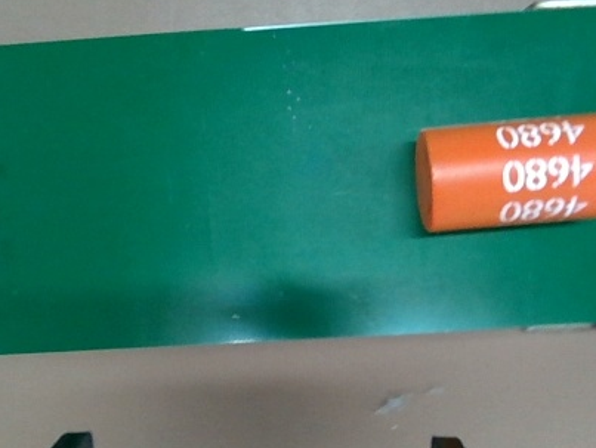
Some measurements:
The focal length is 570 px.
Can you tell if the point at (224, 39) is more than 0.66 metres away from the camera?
no
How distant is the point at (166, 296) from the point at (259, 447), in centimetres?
Roughly 14.1 centimetres.
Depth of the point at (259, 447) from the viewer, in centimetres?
Estimated at 36.0 centimetres.
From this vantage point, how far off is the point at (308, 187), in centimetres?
The point at (308, 187) sits about 27.2 centimetres away.
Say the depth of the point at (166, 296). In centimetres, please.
27.8 centimetres or so.
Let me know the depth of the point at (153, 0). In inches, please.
It's about 13.2 inches away.
